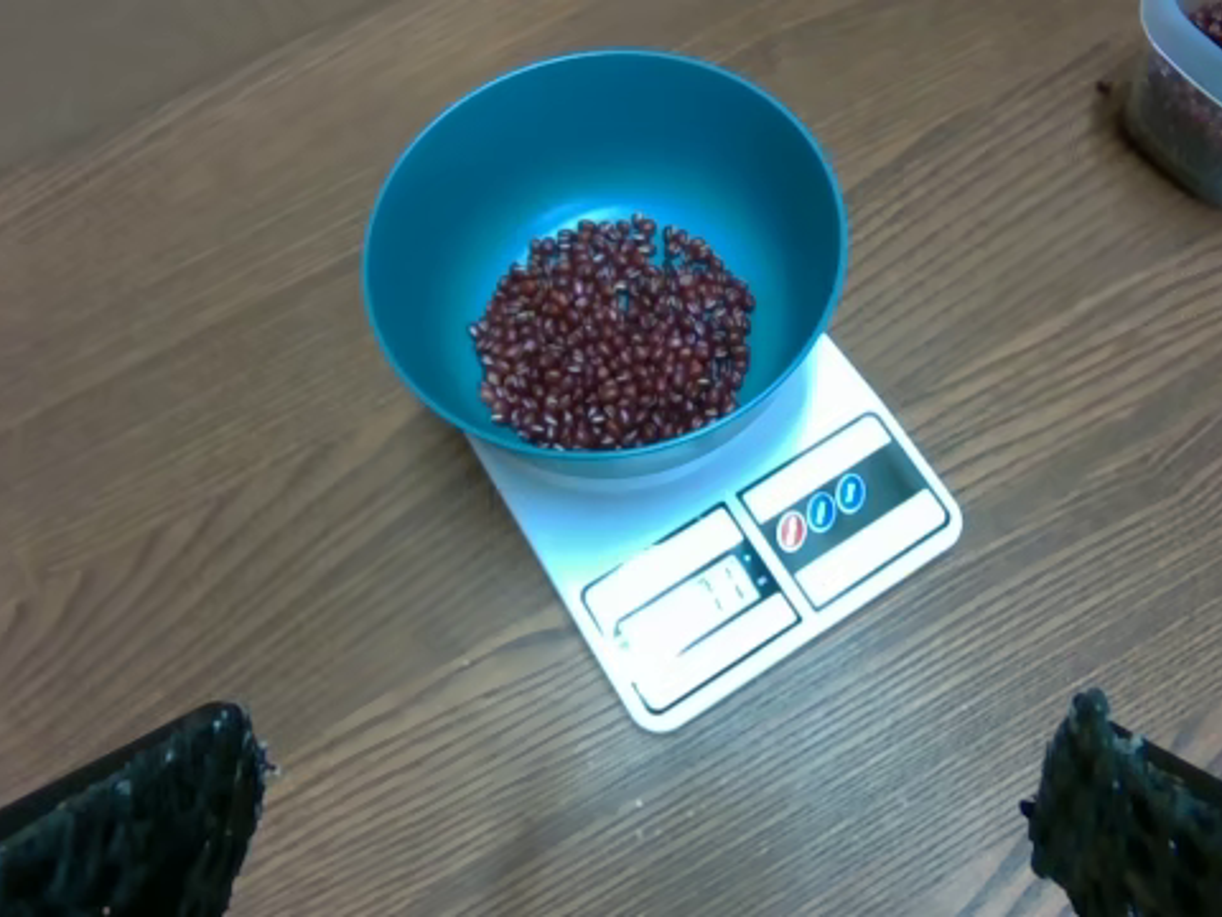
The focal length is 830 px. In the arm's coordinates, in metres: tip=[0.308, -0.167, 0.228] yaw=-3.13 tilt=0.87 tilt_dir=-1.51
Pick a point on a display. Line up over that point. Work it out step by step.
Display: at (686, 592)
Going straight down, the gripper lands at: (695, 803)
Gap right in the picture ≈ -0.003 m
Gap up in the picture ≈ 0.076 m
Picture right, in the arm's axes = (cos(yaw), sin(yaw)) = (cos(-3.13), sin(-3.13)) = (-1.000, -0.012)
Picture up, in the arm's axes = (-sin(yaw), cos(yaw)) = (0.012, -1.000)
Move = gap right * picture right + gap up * picture up = -0.003 * (-1.000, -0.012) + 0.076 * (0.012, -1.000) = (0.004, -0.076) m
Goal = tip + move = (0.308, -0.167) + (0.004, -0.076) = (0.312, -0.243) m
Distance to move = sqrt(0.004^2 + (-0.076)^2) = 0.076 m
Lined up already (within 0.02 m)? 0.076 >= 0.02, so no
